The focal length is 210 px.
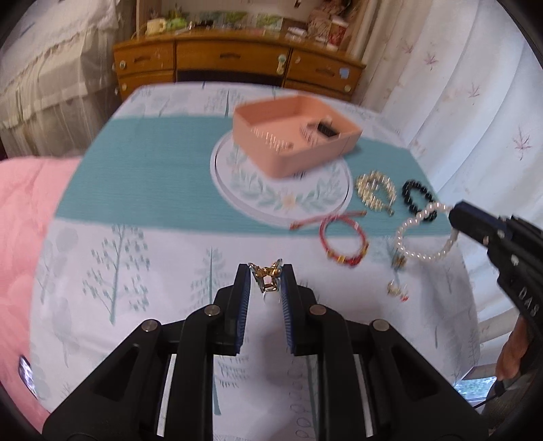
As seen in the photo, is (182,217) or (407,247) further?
(407,247)

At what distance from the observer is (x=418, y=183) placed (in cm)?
31.4

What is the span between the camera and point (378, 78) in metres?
0.634

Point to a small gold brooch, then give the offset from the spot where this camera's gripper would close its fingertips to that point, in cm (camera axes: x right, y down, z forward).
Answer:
(266, 276), offset (0.1, 0.6, -0.2)

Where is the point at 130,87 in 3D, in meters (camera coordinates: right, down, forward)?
(-0.671, -0.622, 0.733)

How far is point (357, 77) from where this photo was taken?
746 mm

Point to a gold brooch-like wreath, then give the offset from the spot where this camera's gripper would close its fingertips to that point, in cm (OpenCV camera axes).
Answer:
(375,189), offset (16.8, -7.1, 15.9)

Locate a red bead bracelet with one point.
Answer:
(343,241)

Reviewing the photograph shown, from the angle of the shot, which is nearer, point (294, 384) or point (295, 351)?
point (295, 351)

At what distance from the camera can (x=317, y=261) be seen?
21.3 centimetres

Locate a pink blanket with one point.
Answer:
(20, 217)

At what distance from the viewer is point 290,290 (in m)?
0.088

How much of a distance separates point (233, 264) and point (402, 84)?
0.748 meters

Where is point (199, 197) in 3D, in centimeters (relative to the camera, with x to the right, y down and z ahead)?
(-7.8, -1.8, 23.4)

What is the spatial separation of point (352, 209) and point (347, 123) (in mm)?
156

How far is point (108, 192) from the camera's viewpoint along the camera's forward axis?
0.215 m

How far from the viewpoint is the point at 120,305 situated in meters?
0.151

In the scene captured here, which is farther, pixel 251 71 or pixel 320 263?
pixel 251 71

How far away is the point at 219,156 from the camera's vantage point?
27.6cm

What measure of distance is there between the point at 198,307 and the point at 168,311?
29 mm

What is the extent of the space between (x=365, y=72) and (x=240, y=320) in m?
1.043

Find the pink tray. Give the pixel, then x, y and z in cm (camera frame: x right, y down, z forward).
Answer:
[295,139], at (4.8, -12.1, 32.5)
